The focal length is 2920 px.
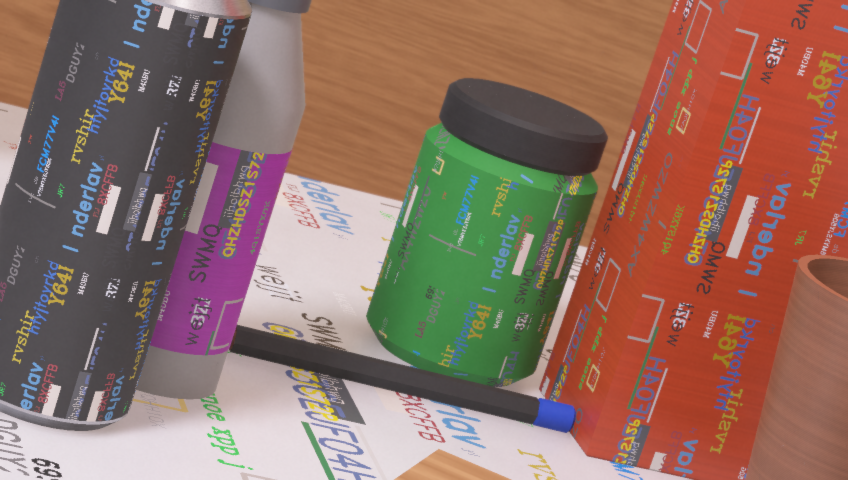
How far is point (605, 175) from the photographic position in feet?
12.03

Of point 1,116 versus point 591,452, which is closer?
point 591,452

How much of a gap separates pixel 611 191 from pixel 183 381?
184mm

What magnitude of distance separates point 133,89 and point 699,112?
0.22 m

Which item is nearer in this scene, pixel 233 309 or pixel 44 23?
pixel 233 309

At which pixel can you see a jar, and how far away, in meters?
(487, 233), 0.988 meters

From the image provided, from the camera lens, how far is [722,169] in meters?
0.95

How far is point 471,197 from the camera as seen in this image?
3.237 feet

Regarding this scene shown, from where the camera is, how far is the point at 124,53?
0.81 meters

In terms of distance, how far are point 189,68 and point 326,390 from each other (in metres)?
0.17

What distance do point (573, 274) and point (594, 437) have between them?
23.2 cm

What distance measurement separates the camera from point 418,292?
999mm

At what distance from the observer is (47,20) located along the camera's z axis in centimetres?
372.1

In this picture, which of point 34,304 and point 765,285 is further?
point 765,285

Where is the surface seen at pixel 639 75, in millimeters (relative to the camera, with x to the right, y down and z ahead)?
(268, -204, 3633)

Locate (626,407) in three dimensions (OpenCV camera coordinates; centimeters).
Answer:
(6.7, 5.6, 97.1)

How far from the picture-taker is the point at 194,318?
2.928ft

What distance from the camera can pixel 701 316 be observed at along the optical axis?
96.6 centimetres
